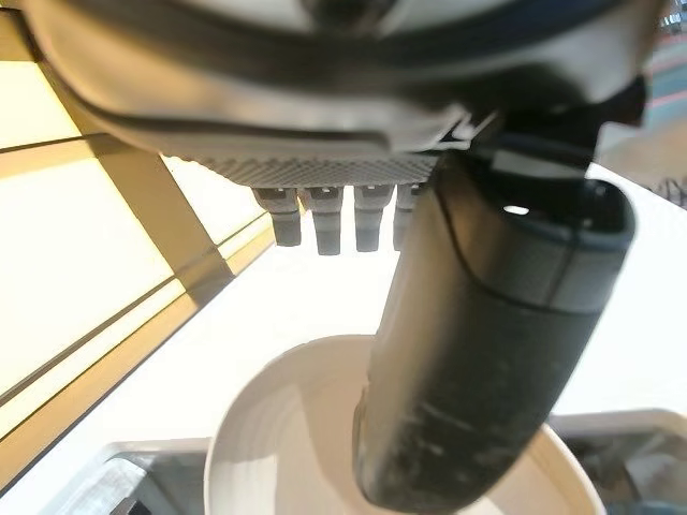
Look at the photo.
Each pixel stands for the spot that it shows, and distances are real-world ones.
Quick check: how far is the point at [374, 62] from the point at [435, 361]?
5.0 cm.

Quick check: how far is the point at [133, 432] from the point at [160, 453]?
4.3 cm.

Quick check: how far is the point at [312, 379] from the point at [192, 88]?
17.3 cm.

Give me the difference in range between the point at [160, 453] and the point at [312, 379], the first being farther.
10.6 cm.

Check whether the distance from the camera to the point at [133, 432] exceeds 20 cm.
Yes.

Depth of the point at [435, 361] from the viewer?
6.1 cm.

